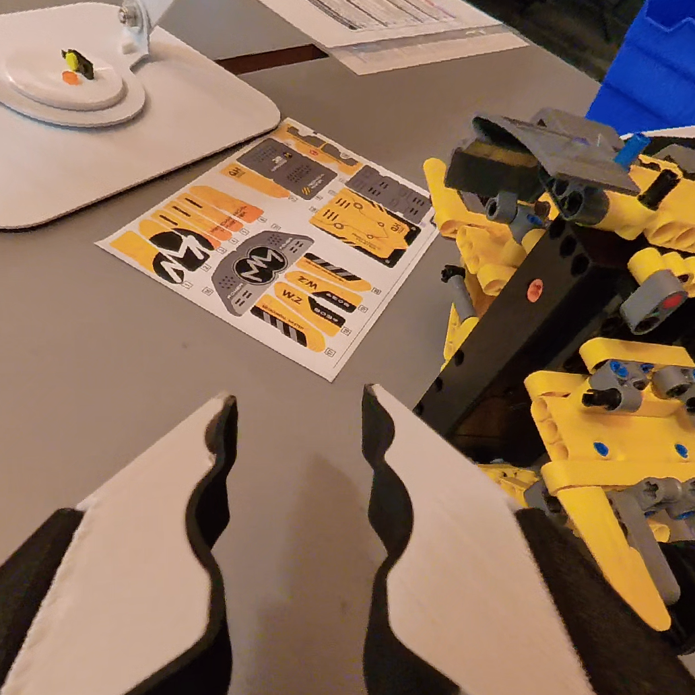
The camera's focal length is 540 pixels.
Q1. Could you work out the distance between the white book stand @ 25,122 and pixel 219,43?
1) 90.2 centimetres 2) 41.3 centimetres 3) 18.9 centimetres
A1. 3)

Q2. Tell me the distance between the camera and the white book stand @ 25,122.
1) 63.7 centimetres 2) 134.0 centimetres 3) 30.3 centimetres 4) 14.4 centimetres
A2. 3)

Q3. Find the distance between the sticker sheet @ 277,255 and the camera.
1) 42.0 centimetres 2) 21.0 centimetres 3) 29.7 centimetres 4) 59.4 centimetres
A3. 3)

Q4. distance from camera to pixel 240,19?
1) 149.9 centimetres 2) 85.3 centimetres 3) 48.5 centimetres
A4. 3)

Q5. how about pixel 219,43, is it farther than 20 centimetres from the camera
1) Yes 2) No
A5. 1)

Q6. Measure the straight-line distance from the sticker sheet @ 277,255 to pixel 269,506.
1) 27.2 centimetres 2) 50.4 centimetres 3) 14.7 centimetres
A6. 3)

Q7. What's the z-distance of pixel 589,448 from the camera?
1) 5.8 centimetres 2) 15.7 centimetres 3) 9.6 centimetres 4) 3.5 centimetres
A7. 2)

